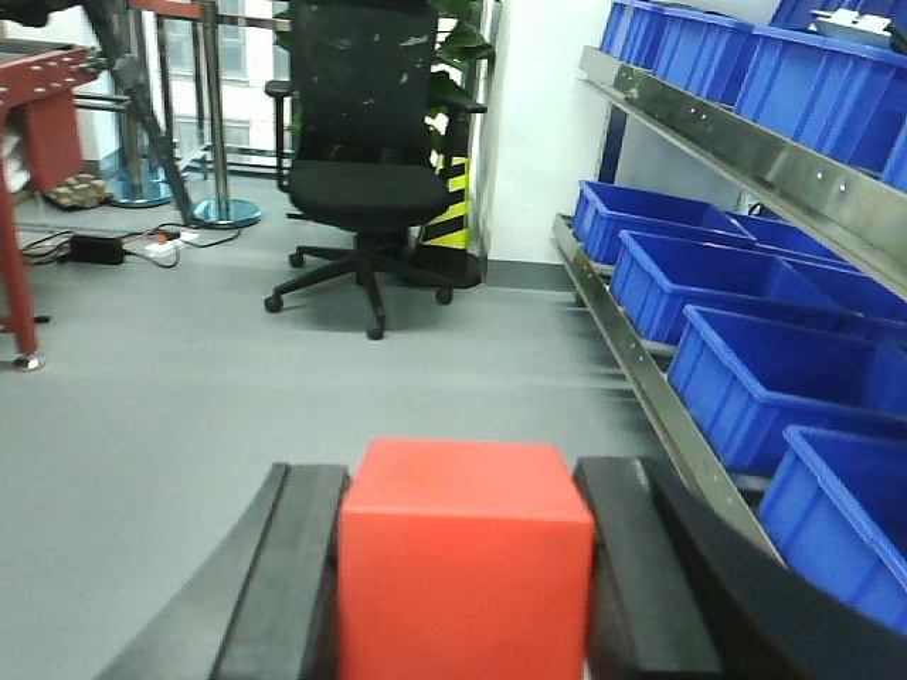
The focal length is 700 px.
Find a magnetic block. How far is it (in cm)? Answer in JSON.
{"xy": [468, 537], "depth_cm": 9.1}
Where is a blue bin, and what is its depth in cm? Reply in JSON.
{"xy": [832, 510], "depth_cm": 97.0}
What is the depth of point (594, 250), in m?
2.038
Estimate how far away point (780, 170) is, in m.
1.094
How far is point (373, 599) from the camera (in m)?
0.092
